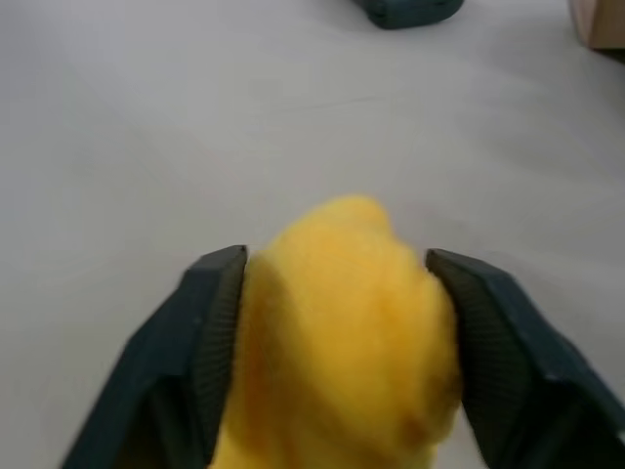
Question: From this vantage point, how far off is the spot at pixel (376, 342)?
Answer: The depth is 7.0 centimetres.

Question: Give me the range from the camera to the spot at pixel (271, 264).
Answer: Roughly 8.8 centimetres.

Question: Tell me how far into the scene the spot at pixel (270, 420) sits, measured from the camera.
Answer: Roughly 7.4 centimetres.

